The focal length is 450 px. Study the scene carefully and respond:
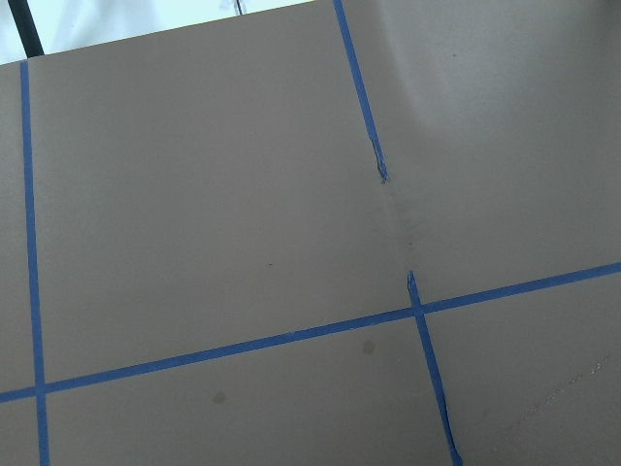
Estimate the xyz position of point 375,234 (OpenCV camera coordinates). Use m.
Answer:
(0.070, -0.001, 0.496)

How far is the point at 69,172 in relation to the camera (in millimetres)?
528

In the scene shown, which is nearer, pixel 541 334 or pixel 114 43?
pixel 541 334

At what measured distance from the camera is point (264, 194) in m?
0.512

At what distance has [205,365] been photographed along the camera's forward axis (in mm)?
470

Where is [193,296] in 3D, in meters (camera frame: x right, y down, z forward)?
(-0.127, 0.066, 0.487)

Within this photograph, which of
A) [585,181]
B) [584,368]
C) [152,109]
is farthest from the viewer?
[152,109]

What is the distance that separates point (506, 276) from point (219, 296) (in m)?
0.307

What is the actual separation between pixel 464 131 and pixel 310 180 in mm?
187

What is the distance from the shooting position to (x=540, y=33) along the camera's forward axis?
1.797ft

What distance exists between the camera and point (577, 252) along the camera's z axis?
0.482 metres

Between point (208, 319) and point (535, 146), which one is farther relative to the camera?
point (535, 146)

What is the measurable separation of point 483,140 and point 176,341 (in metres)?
0.408

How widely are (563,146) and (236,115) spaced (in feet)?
1.242

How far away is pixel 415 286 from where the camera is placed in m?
0.480

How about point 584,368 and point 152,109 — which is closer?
point 584,368

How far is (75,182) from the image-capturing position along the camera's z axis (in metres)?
0.525

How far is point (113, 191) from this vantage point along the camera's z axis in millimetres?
520

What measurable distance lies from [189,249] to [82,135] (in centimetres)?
19.7

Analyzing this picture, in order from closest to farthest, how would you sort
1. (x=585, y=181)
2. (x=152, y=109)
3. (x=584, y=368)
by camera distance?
(x=584, y=368) → (x=585, y=181) → (x=152, y=109)

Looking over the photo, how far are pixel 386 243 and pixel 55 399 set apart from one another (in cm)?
38.4

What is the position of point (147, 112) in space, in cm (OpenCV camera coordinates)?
(-19.6, -14.9, 54.3)

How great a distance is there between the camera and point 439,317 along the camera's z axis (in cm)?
47.2
